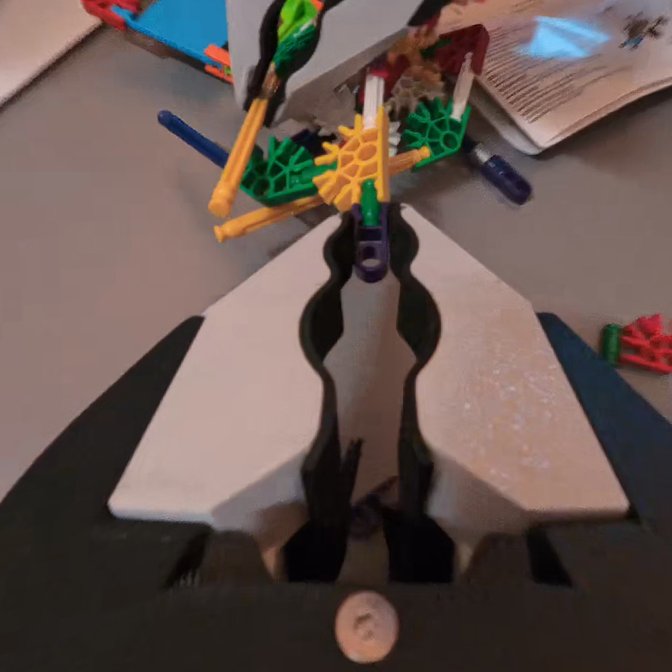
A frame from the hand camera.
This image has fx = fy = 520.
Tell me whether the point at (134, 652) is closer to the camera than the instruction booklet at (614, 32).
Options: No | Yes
Yes
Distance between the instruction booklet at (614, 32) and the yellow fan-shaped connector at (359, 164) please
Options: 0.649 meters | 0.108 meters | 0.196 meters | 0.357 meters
0.196 meters
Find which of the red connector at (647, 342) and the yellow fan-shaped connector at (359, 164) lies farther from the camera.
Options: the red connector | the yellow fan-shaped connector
the red connector
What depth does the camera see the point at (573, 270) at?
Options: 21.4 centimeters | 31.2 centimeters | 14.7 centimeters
21.4 centimeters
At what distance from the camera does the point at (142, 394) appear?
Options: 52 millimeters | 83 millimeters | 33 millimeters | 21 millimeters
83 millimeters
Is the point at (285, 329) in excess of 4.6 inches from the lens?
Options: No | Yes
No
